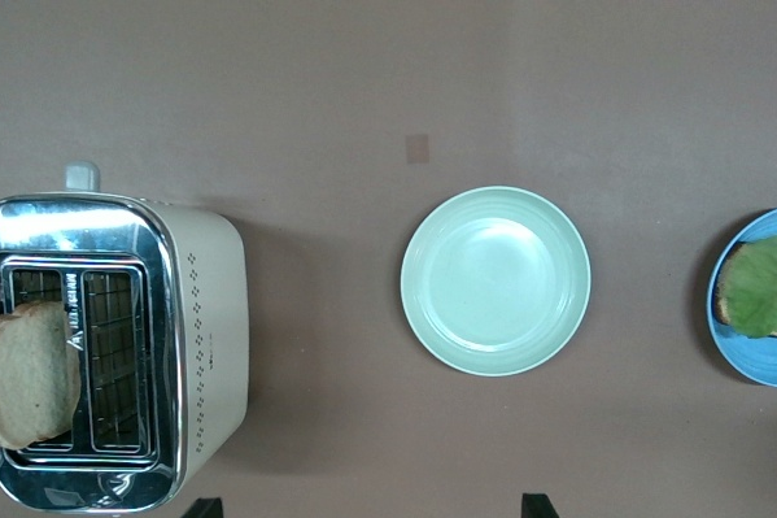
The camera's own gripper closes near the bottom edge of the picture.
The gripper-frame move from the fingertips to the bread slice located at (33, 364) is 26 centimeters left, 1 centimeter up and 20 centimeters forward.
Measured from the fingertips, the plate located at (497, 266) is 41 centimeters away.
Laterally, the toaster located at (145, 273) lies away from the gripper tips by 18 centimeters left.
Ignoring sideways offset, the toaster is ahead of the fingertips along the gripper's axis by 21 centimeters.
